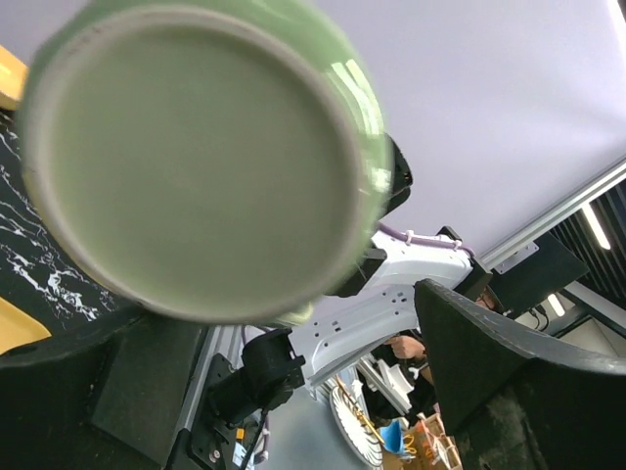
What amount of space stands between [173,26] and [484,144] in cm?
80.7

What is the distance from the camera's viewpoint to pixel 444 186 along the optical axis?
0.795 meters

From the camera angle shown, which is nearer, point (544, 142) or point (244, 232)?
point (244, 232)

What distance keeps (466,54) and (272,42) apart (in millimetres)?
765

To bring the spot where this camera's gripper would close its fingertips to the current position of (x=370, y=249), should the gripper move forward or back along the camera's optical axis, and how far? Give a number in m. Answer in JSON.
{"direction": "forward", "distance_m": 0.235}

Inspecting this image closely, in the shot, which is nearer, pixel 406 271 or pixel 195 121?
pixel 195 121

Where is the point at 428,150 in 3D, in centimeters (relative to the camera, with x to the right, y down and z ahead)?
(23.0, -17.8, 76.5)

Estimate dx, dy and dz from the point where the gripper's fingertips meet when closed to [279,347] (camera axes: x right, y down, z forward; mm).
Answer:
(-46, 128, 368)

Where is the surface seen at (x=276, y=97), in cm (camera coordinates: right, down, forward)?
(-0.7, -2.8, 7.4)

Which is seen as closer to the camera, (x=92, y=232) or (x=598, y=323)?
(x=92, y=232)

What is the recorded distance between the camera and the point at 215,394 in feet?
1.755

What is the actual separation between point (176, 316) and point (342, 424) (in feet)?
2.803

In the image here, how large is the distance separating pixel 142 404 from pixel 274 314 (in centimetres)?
4.1

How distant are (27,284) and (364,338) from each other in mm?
411

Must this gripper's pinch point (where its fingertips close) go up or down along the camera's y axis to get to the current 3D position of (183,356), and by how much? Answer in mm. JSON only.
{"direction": "down", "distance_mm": 19}

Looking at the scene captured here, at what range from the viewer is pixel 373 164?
0.079 m

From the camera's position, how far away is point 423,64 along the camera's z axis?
2.318ft

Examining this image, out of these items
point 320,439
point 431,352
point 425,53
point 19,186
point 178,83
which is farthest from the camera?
point 320,439

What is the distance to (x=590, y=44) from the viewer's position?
714 millimetres

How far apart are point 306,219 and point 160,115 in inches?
1.44

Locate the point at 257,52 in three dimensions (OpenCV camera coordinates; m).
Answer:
(-0.010, -0.034, 0.070)

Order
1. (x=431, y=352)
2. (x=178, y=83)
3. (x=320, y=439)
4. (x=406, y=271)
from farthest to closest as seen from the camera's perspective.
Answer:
1. (x=320, y=439)
2. (x=406, y=271)
3. (x=431, y=352)
4. (x=178, y=83)

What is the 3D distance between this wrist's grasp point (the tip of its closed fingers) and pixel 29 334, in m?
0.367

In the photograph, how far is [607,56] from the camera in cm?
72.3

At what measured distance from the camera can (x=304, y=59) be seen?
0.070 metres

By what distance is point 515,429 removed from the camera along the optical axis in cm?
7.6

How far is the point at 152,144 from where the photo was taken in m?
0.078
